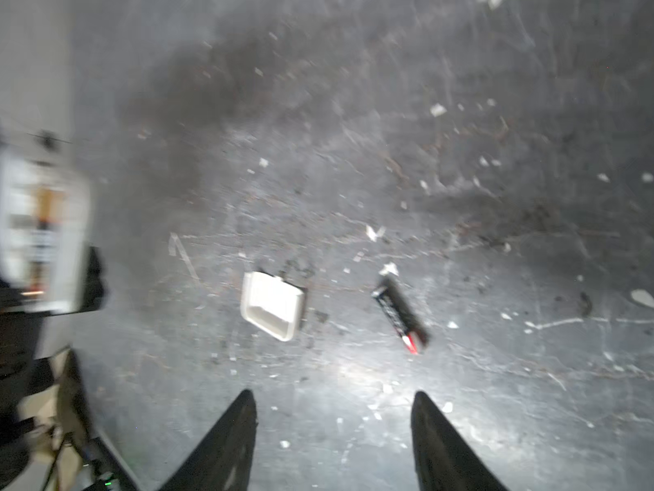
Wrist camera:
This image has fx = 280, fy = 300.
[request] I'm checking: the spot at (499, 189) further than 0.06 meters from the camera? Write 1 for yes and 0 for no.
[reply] 1
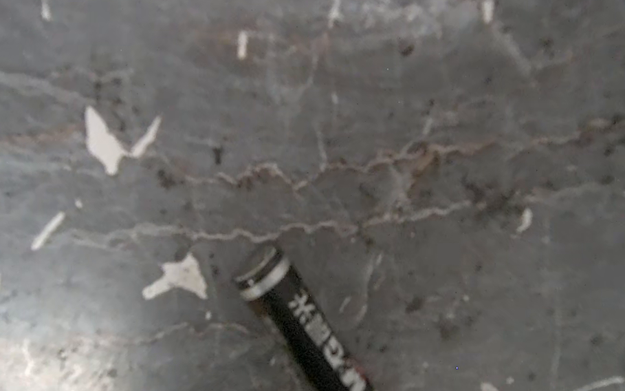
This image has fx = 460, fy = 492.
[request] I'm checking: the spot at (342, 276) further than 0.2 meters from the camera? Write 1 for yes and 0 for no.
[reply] 0
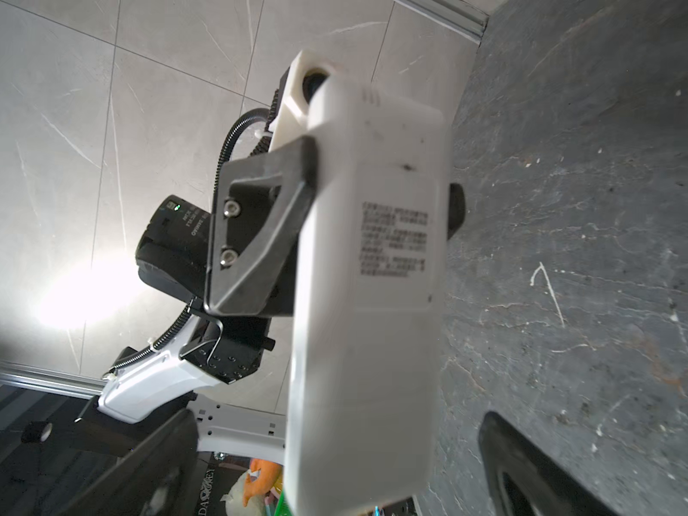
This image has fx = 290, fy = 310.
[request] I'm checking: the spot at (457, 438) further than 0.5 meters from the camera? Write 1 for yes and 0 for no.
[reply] 0
